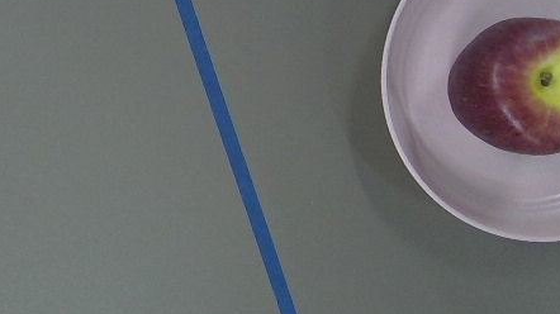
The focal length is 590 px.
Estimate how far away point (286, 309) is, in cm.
38.7
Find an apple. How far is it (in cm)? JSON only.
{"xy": [526, 87], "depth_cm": 30.8}
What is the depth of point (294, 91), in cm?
38.1
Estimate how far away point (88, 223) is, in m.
0.39
